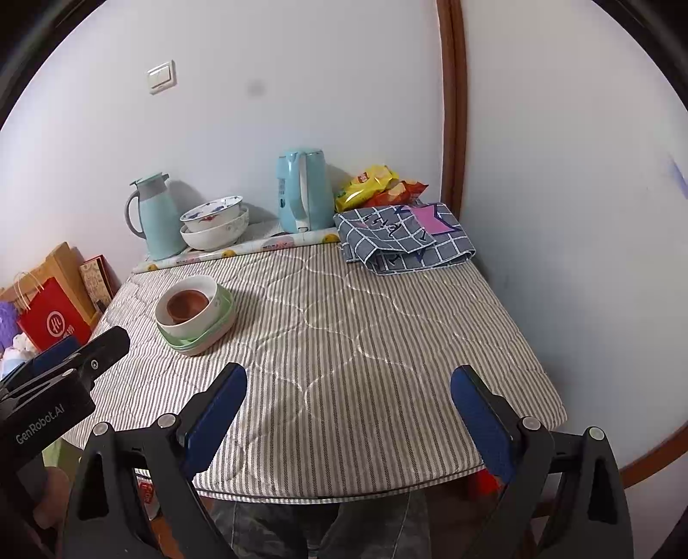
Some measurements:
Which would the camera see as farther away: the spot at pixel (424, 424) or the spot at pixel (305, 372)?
The spot at pixel (305, 372)
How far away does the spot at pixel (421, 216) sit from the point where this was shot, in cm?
55.6 centimeters
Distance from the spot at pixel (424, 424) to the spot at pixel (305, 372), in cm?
16.8 centimeters
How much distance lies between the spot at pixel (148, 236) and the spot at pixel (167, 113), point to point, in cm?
36.4 centimeters
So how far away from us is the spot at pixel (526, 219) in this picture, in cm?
45.3 centimeters
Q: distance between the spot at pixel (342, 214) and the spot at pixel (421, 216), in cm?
17.5 centimeters
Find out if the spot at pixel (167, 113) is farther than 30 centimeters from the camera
Yes
